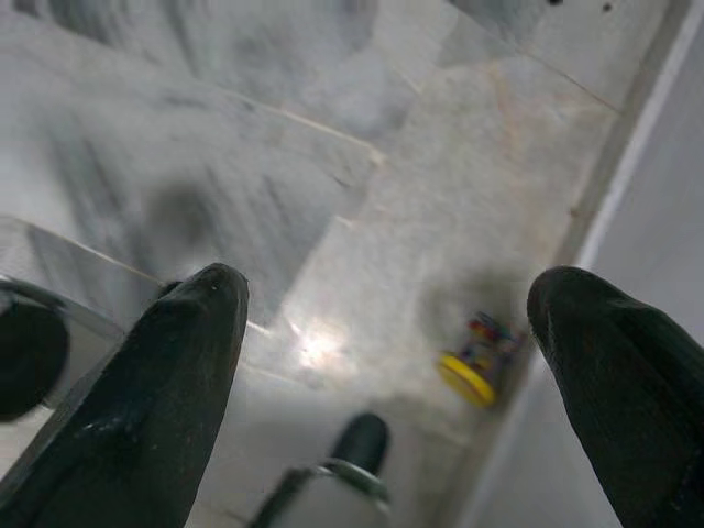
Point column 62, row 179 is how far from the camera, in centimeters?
Roughly 70.4 centimeters
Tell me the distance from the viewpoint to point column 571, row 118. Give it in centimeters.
Roughly 69.2 centimeters
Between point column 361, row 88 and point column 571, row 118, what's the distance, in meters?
Roughly 0.331 meters
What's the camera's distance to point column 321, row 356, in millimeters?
Roughly 650 millimeters
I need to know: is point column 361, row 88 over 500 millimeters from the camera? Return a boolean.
True
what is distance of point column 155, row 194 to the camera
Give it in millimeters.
Roughly 694 millimeters
